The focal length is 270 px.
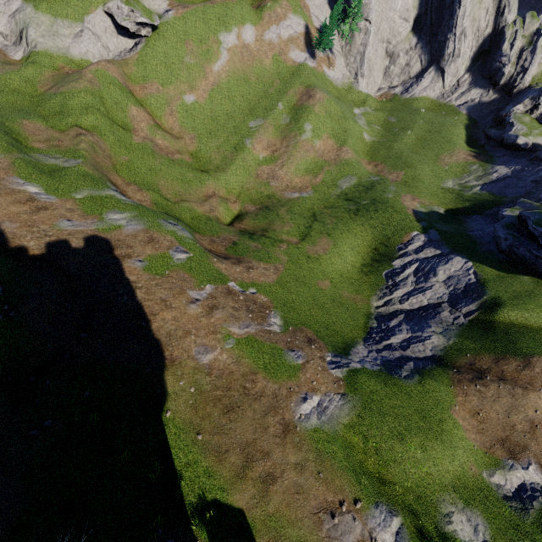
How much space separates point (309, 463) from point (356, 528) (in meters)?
3.49

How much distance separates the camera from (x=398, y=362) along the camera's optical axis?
78.5 feet

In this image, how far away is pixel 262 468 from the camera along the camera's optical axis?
1484cm

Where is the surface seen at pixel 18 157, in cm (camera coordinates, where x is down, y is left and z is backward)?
(-1062, 2374, -2545)

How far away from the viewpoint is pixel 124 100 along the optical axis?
3834 cm

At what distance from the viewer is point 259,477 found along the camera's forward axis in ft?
47.6

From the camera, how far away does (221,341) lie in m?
19.8

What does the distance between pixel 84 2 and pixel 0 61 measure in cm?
1489

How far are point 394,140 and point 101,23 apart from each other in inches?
2057

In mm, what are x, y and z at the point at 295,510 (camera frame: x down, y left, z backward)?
(12242, -1235, -13867)

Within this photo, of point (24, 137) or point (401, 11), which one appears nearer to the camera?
point (24, 137)

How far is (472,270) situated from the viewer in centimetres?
3028

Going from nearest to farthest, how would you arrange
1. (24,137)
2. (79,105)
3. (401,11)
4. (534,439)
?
(534,439) < (24,137) < (79,105) < (401,11)

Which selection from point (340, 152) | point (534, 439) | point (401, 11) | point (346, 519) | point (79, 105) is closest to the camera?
point (346, 519)

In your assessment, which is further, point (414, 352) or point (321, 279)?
point (321, 279)

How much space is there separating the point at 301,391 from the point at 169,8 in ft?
203

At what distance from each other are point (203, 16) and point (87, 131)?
32.2 meters

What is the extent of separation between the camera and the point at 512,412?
811 inches

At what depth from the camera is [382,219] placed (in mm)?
38938

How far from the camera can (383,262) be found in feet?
117

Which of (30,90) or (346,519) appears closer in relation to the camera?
(346,519)

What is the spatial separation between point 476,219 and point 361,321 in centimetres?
2598

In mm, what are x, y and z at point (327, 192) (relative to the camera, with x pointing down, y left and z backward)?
(-12737, -9157, -44062)
